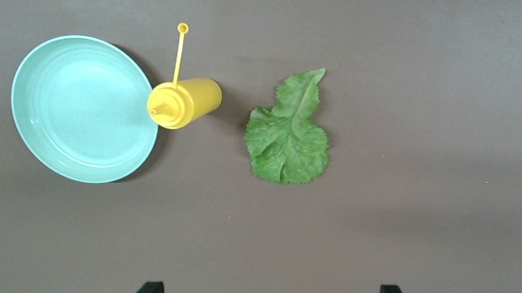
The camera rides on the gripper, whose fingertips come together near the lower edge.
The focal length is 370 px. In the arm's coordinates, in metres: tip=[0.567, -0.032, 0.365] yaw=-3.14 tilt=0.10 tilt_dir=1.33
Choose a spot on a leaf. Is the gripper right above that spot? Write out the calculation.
Leaf: at (288, 145)
Going straight down, the gripper lands at: (295, 147)
Gap right in the picture: about -0.010 m
Gap up in the picture: about 0.002 m
Picture right, in the arm's axes = (cos(yaw), sin(yaw)) = (cos(-3.14), sin(-3.14)) = (-1.000, -0.002)
Picture up, in the arm's axes = (-sin(yaw), cos(yaw)) = (0.002, -1.000)
Move = gap right * picture right + gap up * picture up = -0.010 * (-1.000, -0.002) + 0.002 * (0.002, -1.000) = (0.010, -0.002) m
New position = tip + move = (0.567, -0.032) + (0.010, -0.002) = (0.577, -0.034) m
Length of the move = sqrt(0.010^2 + (-0.002)^2) = 0.010 m
Lined up (within 0.02 m)? 0.010 < 0.02, so yes
